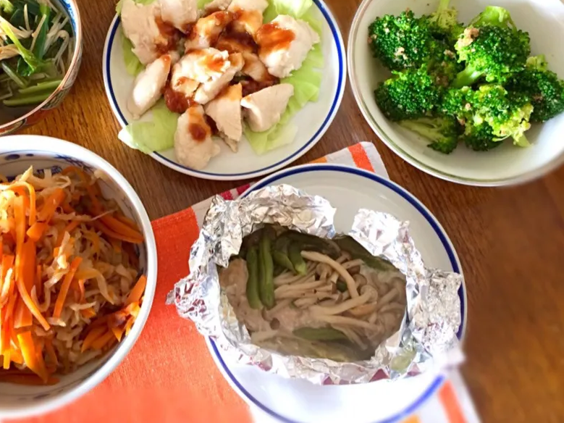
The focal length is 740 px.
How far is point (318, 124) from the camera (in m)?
0.536
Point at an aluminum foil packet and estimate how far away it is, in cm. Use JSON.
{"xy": [316, 219], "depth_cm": 47.2}
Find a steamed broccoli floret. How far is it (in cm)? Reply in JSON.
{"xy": [491, 48], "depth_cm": 50.3}
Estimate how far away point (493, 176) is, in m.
0.509
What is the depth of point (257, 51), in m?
0.559
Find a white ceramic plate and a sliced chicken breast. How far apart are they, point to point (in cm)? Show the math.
White ceramic plate: at (302, 119), depth ≈ 54.2 cm
Sliced chicken breast: at (205, 73), depth ≈ 53.0 cm
Difference in the image plane ≈ 7.8 cm
Depth difference = 54.2 − 53.0 = 1.2 cm
Distance = √(difference in the image plane² + depth difference²) = √(7.8² + 1.2²) = 7.9 cm
